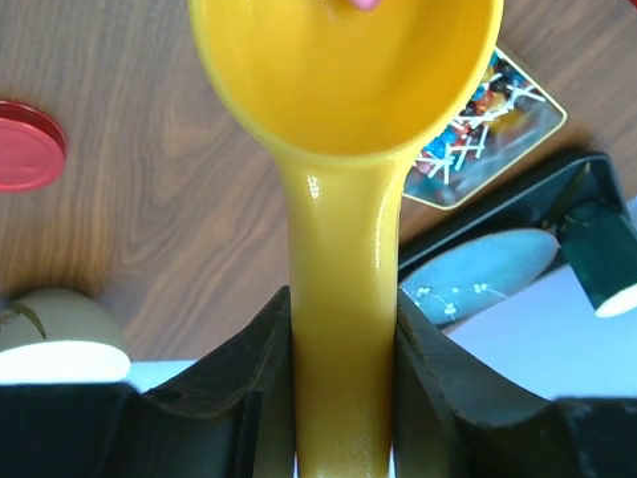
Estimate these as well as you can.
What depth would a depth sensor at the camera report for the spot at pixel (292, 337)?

10.6 centimeters

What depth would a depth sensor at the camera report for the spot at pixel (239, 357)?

9.1 centimeters

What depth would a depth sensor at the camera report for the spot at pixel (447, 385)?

7.4 centimeters

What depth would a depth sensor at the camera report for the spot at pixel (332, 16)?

10.2 centimeters

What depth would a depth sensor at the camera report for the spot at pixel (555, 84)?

39.6 centimeters

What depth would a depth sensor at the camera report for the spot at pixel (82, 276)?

44.5 centimeters

